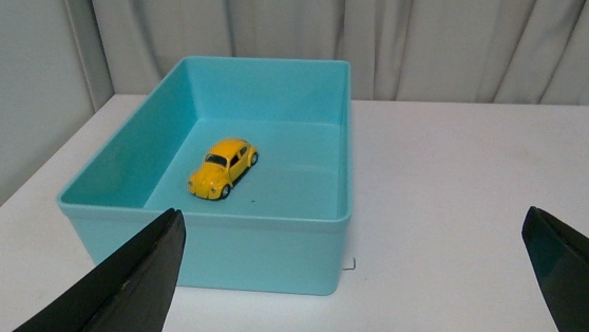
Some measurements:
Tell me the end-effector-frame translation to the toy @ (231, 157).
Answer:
Left by 97 millimeters, down by 202 millimeters and forward by 317 millimeters
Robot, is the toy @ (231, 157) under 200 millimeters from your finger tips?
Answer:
No
